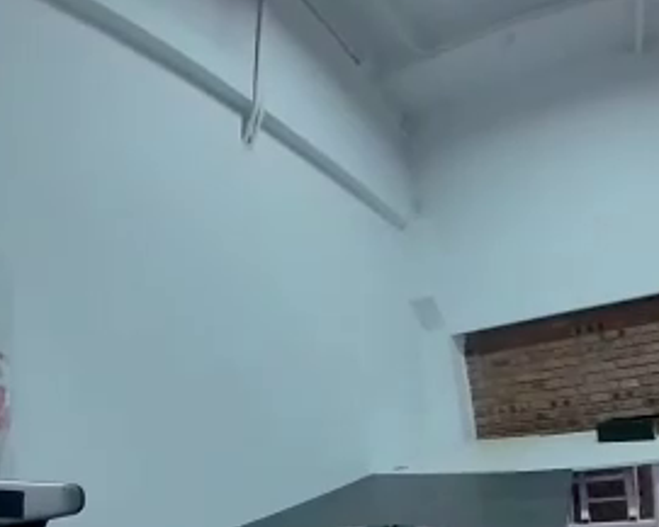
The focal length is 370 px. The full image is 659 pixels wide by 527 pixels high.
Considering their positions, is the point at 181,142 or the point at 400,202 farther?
the point at 400,202

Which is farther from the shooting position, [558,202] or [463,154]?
[463,154]

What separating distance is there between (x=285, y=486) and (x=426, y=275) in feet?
4.939

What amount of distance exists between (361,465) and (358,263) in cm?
88.3

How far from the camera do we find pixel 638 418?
1035 mm

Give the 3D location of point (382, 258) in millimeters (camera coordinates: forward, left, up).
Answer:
(1907, -272, 30)

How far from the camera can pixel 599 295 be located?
158.3 centimetres

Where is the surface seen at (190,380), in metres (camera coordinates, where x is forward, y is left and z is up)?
(0.891, 0.357, -0.280)

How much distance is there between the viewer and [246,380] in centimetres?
101.9

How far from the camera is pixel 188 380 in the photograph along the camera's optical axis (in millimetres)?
886

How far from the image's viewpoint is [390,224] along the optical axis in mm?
2087

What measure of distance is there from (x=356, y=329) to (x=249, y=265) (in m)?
0.561

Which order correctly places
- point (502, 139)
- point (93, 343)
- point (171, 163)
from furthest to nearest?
point (502, 139) > point (171, 163) > point (93, 343)

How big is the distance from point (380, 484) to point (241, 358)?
25.12 inches

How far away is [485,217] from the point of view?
6.839ft

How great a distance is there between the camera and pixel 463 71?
222.6 cm

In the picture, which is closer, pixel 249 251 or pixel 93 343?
pixel 93 343

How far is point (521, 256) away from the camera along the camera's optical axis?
6.208 ft

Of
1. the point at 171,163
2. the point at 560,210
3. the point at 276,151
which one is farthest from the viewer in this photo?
the point at 560,210

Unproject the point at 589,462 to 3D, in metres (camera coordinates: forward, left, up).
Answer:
(0.859, -0.816, -0.604)

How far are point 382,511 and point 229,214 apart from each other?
97.4 cm

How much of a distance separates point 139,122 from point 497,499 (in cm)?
137.9

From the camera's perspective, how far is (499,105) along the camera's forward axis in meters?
2.224
